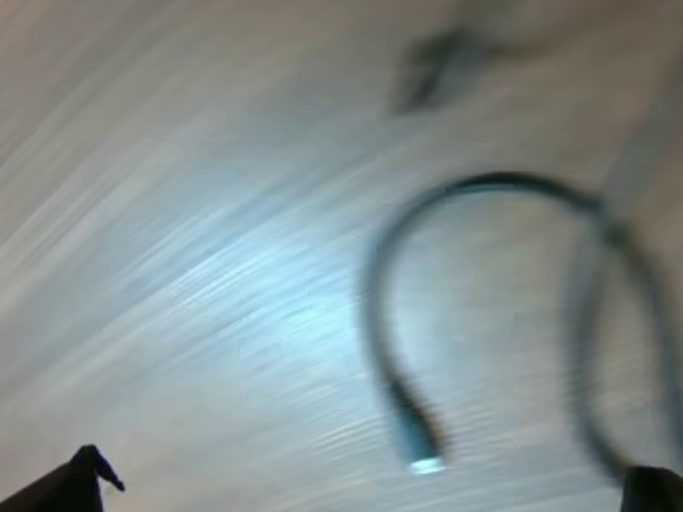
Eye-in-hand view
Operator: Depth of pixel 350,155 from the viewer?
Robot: Pixel 350,155 sits about 323mm away.
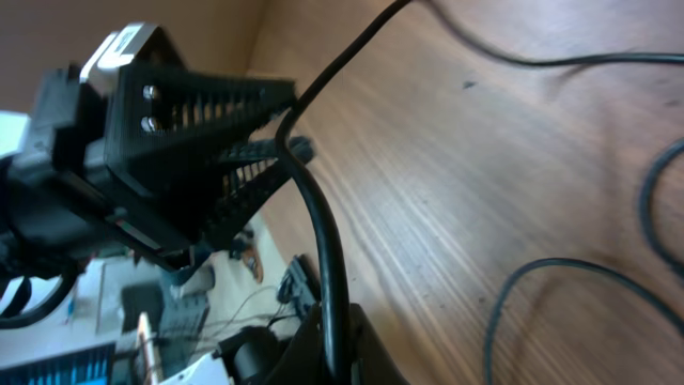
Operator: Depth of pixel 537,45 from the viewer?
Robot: Pixel 537,45 sits about 285mm away.
